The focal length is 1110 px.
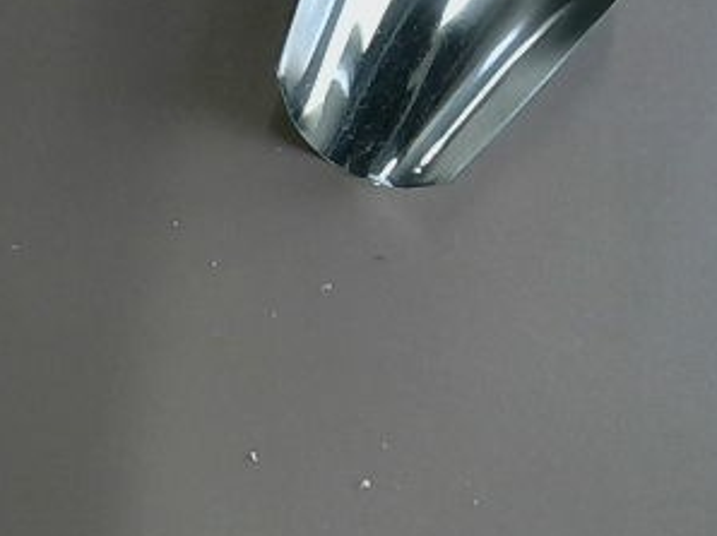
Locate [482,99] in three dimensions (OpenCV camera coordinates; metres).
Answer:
(0.040, -0.054, 0.358)

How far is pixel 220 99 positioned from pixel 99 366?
0.325 ft

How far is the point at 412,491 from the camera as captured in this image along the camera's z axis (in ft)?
1.249

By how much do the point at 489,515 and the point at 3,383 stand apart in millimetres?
171

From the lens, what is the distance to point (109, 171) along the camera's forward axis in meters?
0.374

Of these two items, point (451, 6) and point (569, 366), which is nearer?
point (451, 6)

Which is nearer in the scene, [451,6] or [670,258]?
[451,6]

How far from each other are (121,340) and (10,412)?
4.4 centimetres

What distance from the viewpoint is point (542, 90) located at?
15.20 inches

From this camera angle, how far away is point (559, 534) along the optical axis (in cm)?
38.5

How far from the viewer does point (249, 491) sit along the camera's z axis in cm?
37.6

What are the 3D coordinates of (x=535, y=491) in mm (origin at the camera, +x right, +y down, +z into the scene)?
(61, 77, 384)

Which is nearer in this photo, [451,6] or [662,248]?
[451,6]

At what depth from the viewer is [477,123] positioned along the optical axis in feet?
1.178

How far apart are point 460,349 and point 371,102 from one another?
0.295 feet

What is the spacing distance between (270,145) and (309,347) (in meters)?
0.070

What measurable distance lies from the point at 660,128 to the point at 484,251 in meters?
0.075

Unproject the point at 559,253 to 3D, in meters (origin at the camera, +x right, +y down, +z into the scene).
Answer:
(0.069, -0.005, 0.386)

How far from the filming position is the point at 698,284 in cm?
39.0

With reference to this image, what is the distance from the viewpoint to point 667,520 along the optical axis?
388 mm

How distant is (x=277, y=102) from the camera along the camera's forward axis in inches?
14.91
